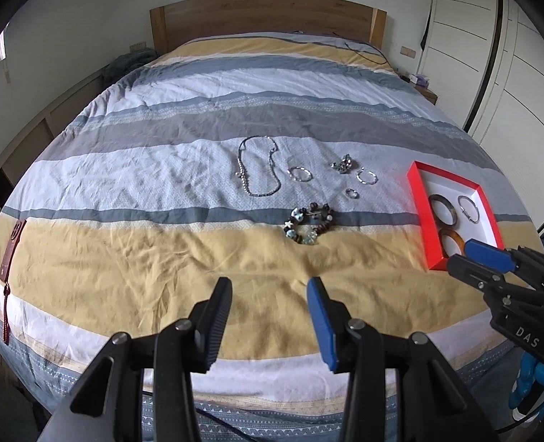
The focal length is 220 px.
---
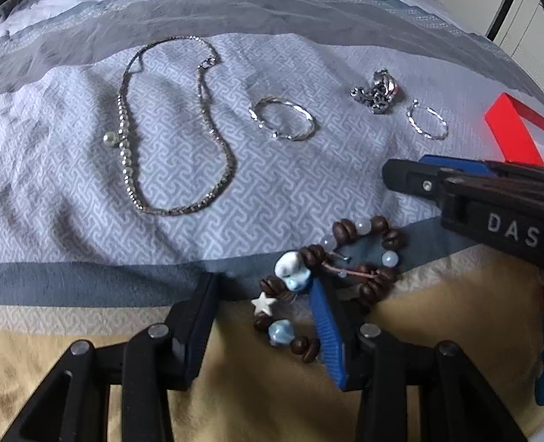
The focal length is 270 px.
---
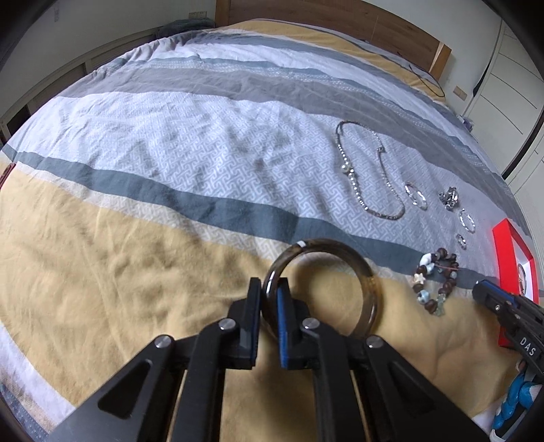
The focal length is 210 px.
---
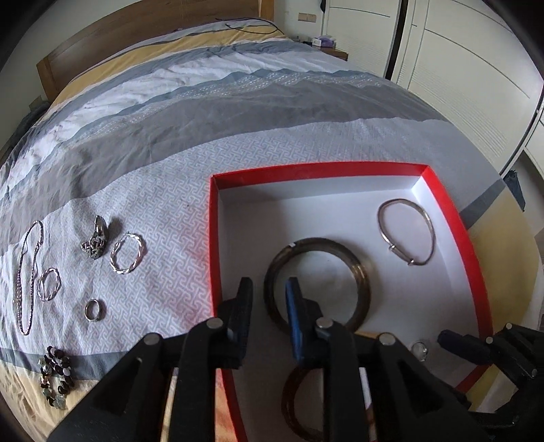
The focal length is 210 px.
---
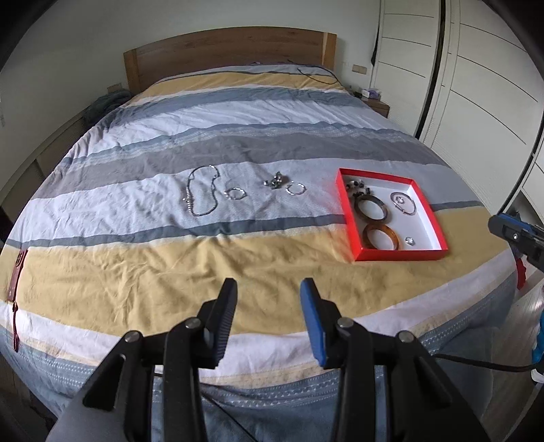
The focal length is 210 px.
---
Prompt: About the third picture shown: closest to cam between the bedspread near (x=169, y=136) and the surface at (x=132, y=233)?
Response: surface at (x=132, y=233)

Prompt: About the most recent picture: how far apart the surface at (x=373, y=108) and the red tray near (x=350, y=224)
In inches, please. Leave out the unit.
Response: 70.0

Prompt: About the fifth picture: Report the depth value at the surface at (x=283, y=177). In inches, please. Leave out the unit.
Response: 17.7

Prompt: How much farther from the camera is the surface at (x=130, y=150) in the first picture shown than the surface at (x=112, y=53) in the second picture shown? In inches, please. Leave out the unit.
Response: 9.1

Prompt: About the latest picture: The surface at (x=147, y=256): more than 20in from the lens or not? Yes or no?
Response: No.

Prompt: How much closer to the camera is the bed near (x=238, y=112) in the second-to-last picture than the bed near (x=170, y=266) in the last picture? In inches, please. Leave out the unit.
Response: 1.9

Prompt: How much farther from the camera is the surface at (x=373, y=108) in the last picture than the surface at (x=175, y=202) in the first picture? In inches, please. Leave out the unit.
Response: 46.4

